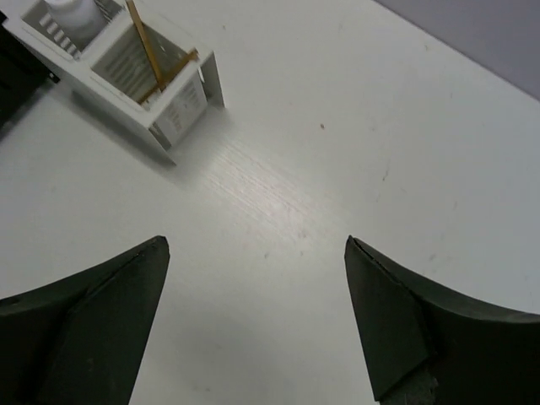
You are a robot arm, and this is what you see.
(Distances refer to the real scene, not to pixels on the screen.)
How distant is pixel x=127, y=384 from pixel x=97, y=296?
I'd say 1.6 inches.
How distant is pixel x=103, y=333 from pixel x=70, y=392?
I'd say 0.6 inches.
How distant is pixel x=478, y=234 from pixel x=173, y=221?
I'd say 16.5 inches.
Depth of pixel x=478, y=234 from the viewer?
The depth is 17.9 inches.
